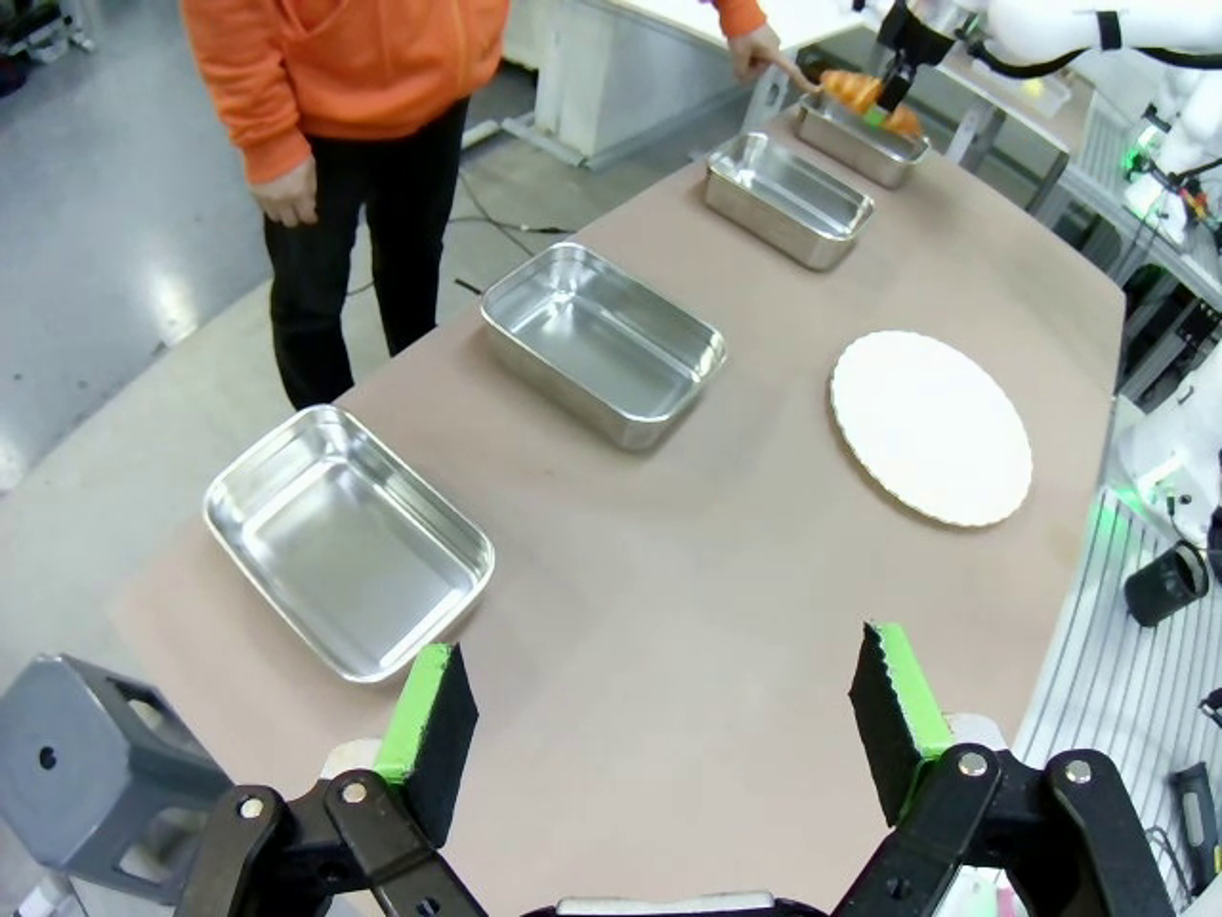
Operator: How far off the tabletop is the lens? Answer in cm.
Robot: 45.0
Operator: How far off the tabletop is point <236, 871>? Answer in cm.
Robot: 35.3
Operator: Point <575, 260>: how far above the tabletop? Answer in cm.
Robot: 4.8
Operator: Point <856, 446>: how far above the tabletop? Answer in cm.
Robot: 1.6
